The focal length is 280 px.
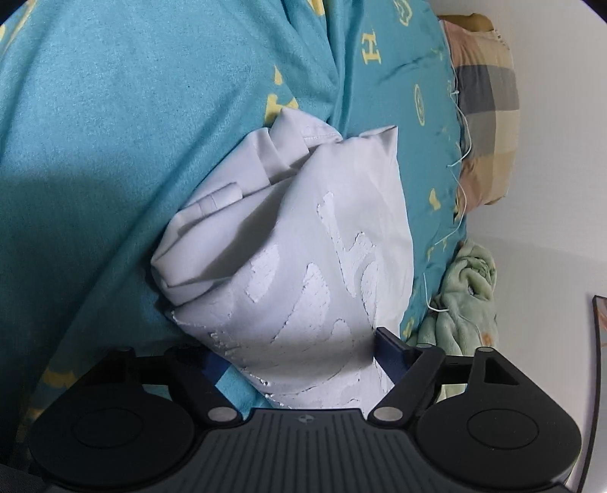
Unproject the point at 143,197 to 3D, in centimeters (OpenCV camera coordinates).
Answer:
(-7.0, -2.8, 10.5)

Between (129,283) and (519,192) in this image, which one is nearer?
(129,283)

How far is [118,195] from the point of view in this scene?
96 mm

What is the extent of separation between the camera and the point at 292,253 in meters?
0.11

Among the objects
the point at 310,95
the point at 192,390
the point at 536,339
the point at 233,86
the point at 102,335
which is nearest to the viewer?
the point at 192,390

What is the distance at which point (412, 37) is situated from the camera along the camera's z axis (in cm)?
34.1

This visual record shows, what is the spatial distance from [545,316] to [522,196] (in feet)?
1.90

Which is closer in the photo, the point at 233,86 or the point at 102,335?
the point at 102,335

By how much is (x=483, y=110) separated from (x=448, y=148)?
0.35 meters

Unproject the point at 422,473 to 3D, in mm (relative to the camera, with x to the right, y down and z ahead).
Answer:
(22, 40, 39)

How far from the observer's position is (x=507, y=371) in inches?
2.77

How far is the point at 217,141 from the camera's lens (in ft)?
0.41

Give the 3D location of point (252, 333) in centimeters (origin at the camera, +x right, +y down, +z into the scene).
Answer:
(-2.0, 2.6, 10.2)

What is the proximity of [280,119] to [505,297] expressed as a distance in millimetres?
1276

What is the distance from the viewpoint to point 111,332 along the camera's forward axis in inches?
3.94

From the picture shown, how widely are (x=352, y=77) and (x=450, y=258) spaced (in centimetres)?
82.1

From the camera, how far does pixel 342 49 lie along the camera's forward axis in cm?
18.4

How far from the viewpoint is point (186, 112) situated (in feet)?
0.36

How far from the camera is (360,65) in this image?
0.23 meters

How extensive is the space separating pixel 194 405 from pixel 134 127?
10.9 centimetres

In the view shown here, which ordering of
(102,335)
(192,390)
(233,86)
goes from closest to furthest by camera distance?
(192,390)
(102,335)
(233,86)

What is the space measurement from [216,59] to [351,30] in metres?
0.17

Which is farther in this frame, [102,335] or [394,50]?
[394,50]
